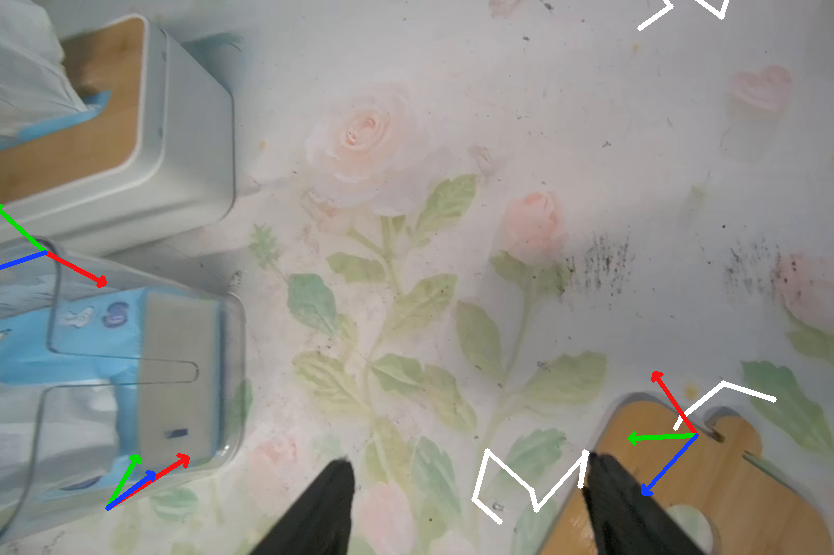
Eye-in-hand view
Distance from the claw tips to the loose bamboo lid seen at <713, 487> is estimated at 167 millimetres.
